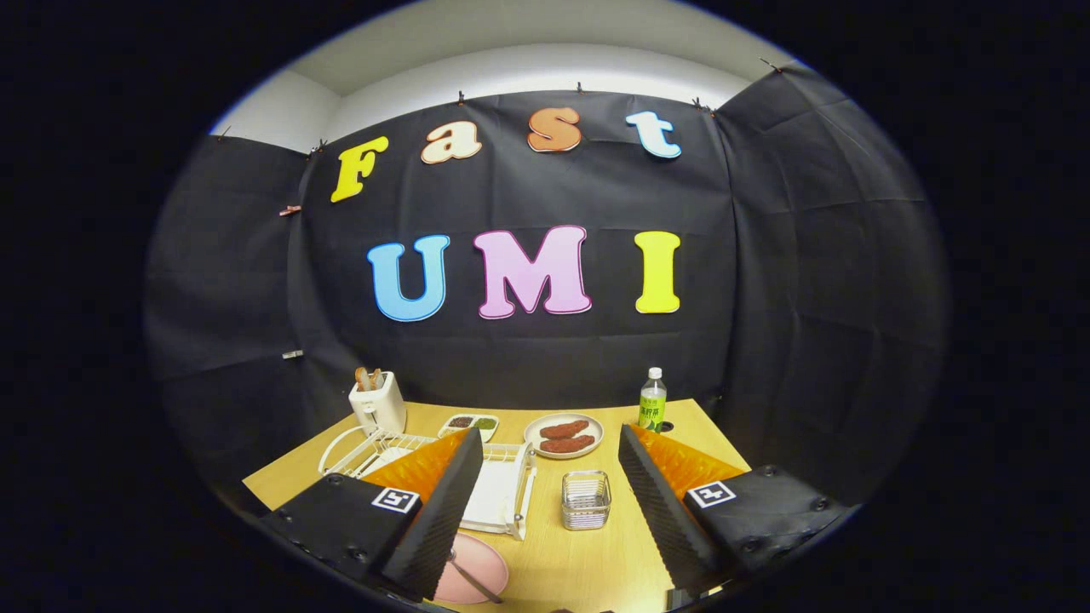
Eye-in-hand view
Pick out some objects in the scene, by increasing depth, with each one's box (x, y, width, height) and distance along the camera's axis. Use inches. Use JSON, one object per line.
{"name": "wire mesh basket", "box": [562, 471, 49, 59], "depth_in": 15.8}
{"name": "white dish rack", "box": [318, 427, 219, 114], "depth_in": 16.3}
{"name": "green labeled bottle", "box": [638, 368, 29, 65], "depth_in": 22.9}
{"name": "brown steak", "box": [540, 435, 55, 18], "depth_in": 23.8}
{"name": "white toaster", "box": [349, 371, 57, 62], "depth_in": 24.2}
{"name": "brown steak", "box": [540, 420, 48, 19], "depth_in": 26.6}
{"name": "colorful foam letter", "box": [330, 136, 59, 67], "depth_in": 30.5}
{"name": "colorful foam letter", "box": [421, 121, 62, 43], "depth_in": 30.9}
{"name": "colorful foam letter", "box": [626, 111, 55, 47], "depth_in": 31.0}
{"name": "colorful foam letter", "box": [527, 107, 55, 45], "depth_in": 31.1}
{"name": "colorful foam letter", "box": [367, 235, 83, 87], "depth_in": 32.8}
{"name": "colorful foam letter", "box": [473, 226, 118, 93], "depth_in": 33.5}
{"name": "colorful foam letter", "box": [634, 232, 46, 81], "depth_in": 34.5}

